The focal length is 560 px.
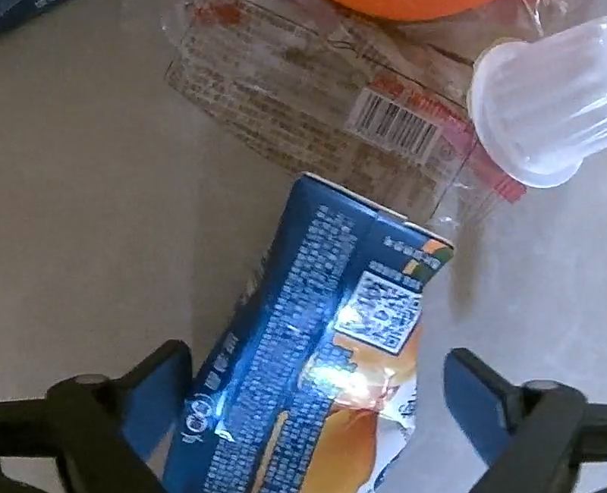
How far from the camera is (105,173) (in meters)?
0.177

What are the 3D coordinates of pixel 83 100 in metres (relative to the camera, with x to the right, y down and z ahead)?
(-0.075, -0.049, 0.179)

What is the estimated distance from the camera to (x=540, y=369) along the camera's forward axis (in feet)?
0.534

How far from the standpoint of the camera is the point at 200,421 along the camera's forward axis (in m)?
0.132

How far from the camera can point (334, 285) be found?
0.128 meters

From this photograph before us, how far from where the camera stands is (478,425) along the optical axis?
106 millimetres

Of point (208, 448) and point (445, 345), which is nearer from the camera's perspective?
point (208, 448)

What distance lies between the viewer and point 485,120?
0.143m

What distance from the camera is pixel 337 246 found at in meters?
0.127

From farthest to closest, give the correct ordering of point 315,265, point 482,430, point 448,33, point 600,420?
point 448,33 > point 315,265 > point 482,430 > point 600,420

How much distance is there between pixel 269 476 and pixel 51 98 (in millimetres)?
143

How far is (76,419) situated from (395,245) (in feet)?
0.257

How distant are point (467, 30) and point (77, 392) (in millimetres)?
138

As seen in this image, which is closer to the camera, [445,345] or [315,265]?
[315,265]

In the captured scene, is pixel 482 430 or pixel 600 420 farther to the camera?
pixel 482 430

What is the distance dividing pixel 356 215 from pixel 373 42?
0.196 ft

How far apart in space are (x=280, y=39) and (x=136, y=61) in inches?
2.02

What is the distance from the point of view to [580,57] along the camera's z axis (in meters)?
0.127

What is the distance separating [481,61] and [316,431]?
106 mm

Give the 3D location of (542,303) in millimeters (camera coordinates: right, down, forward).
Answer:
(73, 18, 163)

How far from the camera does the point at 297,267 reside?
0.420 feet

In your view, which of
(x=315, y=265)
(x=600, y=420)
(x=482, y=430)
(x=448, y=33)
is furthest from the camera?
(x=448, y=33)

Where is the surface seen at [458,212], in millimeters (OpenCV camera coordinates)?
(46, -10, 166)
